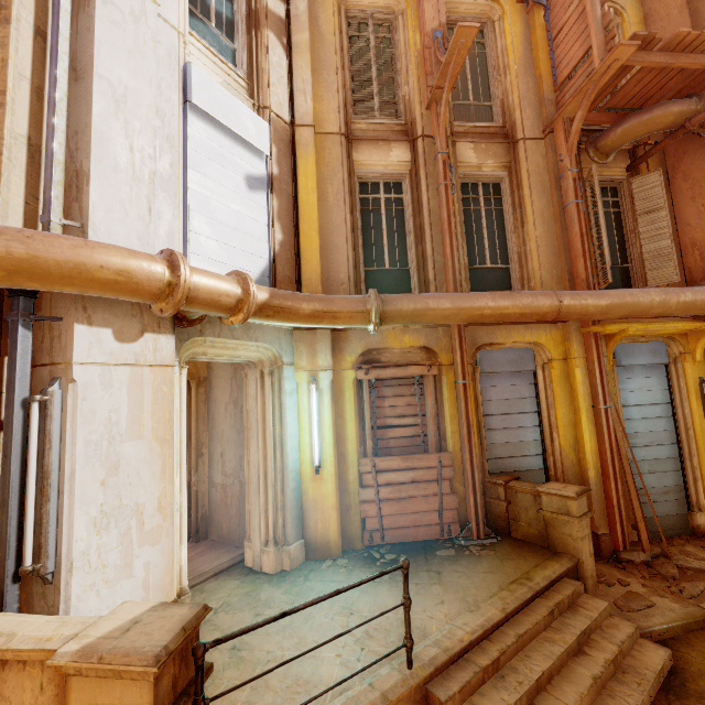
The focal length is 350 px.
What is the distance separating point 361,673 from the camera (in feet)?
11.2

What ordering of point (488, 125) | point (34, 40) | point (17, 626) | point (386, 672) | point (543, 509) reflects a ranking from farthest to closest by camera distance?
point (488, 125)
point (543, 509)
point (34, 40)
point (386, 672)
point (17, 626)

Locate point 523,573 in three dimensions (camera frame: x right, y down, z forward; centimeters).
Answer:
(245, 316, 504)

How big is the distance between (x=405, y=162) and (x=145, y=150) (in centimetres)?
504

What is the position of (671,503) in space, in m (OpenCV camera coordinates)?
(6.45, 3.06, 7.13)

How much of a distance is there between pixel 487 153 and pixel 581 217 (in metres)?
2.38

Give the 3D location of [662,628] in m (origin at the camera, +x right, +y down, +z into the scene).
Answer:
(4.03, 3.59, 4.58)

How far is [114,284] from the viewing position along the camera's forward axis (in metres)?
3.32

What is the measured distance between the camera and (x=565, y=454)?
267 inches

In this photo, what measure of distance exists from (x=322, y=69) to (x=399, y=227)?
3.55m

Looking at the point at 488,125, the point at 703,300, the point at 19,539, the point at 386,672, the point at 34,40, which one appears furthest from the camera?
the point at 488,125

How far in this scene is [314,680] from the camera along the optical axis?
3.38 metres

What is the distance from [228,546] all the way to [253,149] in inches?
278

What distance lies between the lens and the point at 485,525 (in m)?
6.31

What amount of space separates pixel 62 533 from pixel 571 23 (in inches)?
451

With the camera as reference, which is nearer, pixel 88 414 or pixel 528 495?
pixel 88 414

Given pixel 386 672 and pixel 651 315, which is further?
pixel 651 315

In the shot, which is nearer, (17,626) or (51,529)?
(17,626)

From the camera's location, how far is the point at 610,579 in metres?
5.75

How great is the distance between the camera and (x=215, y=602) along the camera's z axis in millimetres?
4789

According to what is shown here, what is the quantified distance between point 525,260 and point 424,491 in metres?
5.12

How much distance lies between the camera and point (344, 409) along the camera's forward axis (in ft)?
21.1

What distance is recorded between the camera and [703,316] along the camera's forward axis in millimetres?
6535
